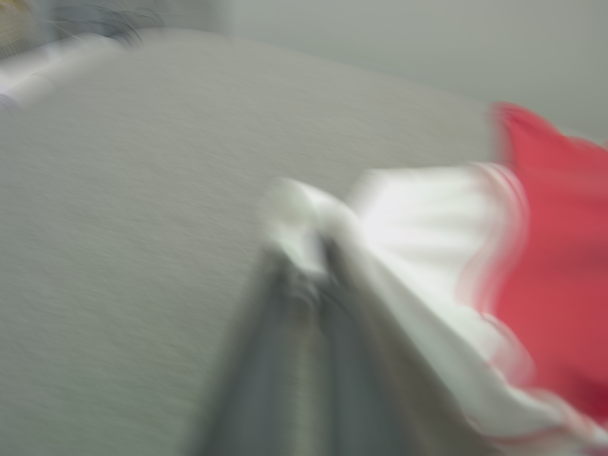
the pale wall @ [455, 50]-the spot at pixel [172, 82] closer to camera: the spot at pixel [172, 82]
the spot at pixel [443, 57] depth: 23.1 inches
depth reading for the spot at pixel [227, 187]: 8.0 inches
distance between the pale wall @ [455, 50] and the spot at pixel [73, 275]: 27.0 inches
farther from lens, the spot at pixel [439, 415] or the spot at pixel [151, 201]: the spot at pixel [151, 201]
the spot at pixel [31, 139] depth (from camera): 8.1 inches
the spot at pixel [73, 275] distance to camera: 6.0 inches
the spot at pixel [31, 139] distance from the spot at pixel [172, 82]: 5.1 inches
